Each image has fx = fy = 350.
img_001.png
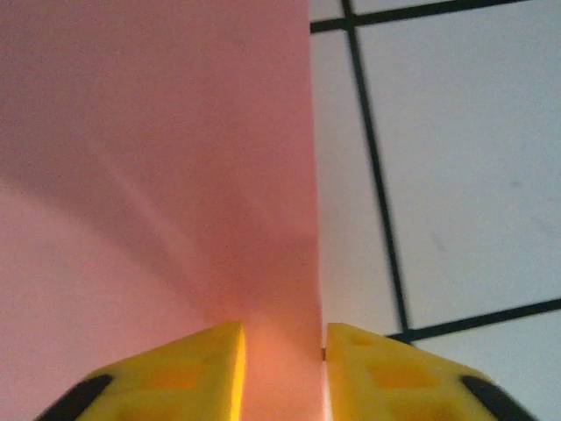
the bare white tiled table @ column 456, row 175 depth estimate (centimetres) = 10.9
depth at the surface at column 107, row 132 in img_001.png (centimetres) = 10.3
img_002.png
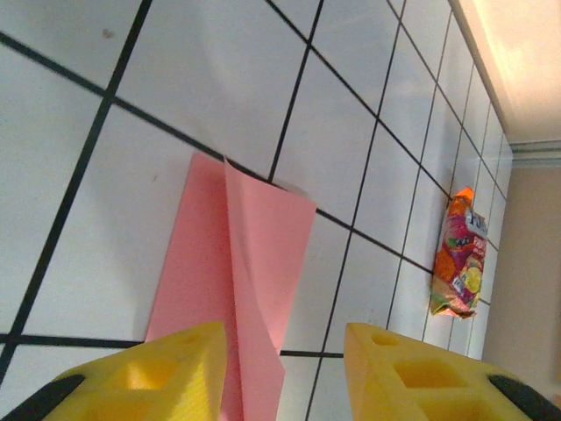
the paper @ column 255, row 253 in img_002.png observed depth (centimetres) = 20.9
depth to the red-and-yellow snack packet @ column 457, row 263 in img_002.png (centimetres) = 39.9
